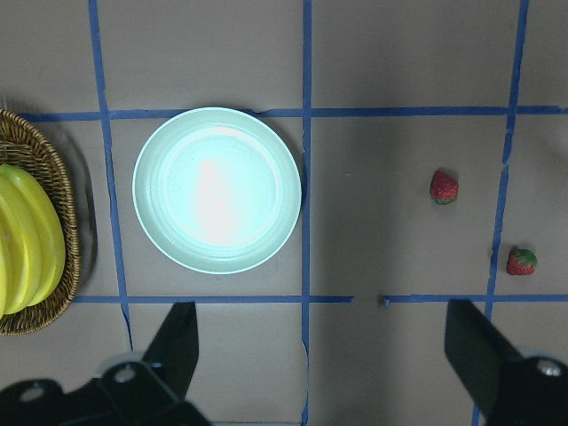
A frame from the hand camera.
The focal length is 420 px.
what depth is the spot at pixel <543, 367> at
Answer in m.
0.100 m

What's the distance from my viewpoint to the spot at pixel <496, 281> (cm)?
52.9 cm

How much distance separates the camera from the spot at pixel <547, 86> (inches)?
18.6 in

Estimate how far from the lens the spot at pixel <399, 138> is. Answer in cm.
48.7 cm

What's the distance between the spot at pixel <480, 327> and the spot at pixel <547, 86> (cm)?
45.9 cm

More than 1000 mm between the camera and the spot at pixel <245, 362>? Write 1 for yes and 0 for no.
0

